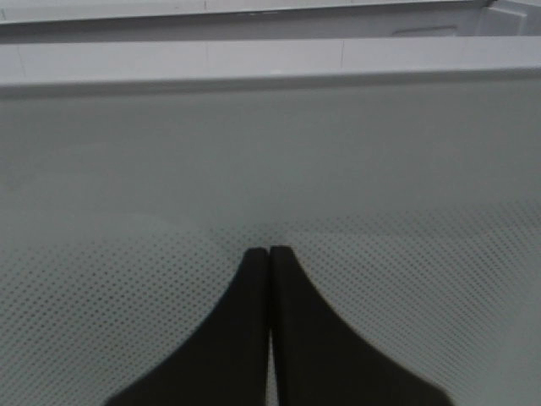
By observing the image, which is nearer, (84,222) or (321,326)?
(321,326)

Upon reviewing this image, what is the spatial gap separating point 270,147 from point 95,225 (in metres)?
0.05

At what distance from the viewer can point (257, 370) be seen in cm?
6.5

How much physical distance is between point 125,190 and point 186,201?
0.053 ft

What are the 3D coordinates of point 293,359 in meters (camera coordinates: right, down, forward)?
(0.004, 0.028, 0.068)

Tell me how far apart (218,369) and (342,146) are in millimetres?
70

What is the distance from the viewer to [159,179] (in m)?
0.11

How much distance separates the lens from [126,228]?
0.380 feet

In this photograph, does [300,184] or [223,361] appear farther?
[300,184]

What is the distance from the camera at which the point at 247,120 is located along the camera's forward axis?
0.351 ft

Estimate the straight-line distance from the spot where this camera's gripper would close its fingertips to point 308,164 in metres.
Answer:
0.04

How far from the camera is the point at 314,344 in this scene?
0.07 m

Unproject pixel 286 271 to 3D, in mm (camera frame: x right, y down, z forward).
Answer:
(4, 21, 101)

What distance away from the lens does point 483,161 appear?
0.12 m

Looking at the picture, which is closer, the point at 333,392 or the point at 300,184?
the point at 333,392

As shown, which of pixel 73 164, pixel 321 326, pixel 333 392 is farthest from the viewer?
pixel 73 164

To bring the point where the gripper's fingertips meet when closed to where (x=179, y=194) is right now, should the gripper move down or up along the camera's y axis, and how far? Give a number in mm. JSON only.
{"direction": "up", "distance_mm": 29}

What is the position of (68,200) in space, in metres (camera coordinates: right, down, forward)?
(-0.052, 0.004, 0.109)

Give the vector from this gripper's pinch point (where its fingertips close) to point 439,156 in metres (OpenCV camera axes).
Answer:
(0.050, -0.040, 0.001)

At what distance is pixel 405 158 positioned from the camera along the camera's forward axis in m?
0.12

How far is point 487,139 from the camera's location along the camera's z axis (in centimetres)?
12.1

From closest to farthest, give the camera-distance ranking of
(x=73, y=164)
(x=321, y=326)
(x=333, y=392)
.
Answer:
(x=333, y=392)
(x=321, y=326)
(x=73, y=164)

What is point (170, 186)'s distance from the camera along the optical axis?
0.368ft

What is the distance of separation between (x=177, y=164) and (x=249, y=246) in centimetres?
3.4

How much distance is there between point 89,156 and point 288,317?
0.205ft

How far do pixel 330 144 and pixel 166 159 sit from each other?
0.04 meters

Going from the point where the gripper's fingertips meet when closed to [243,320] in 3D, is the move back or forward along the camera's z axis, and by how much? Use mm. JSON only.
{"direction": "back", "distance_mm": 39}
